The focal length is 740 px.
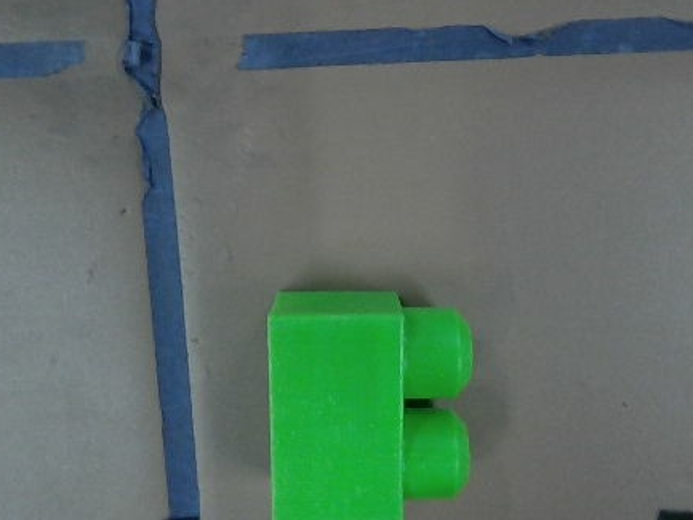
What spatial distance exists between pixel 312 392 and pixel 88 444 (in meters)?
0.086

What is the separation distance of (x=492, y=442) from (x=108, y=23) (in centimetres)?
17.6

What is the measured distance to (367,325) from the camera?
0.667 ft

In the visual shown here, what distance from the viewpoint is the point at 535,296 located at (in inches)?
9.15

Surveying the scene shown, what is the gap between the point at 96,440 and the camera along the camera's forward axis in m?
0.243

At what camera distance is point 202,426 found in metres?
0.242

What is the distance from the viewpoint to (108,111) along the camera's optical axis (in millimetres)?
224

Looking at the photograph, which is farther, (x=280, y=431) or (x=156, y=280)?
(x=156, y=280)

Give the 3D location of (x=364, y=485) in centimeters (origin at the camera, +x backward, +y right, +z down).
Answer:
(-21.0, 0.5, 6.4)

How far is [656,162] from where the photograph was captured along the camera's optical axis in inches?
8.83

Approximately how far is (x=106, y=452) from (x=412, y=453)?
0.102 metres

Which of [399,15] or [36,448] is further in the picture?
[36,448]

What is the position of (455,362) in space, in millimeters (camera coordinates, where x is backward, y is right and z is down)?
(-211, 31, 29)

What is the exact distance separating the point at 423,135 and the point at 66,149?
0.108 meters

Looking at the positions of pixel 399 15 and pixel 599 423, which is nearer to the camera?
pixel 399 15

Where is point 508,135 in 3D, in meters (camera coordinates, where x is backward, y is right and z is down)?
(-0.224, 0.049, -0.038)

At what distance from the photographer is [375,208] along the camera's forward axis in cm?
22.8

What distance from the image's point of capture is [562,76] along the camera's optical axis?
22.0 cm

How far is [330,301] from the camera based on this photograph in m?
0.219

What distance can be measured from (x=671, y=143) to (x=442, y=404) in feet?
0.355

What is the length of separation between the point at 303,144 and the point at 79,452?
123 millimetres
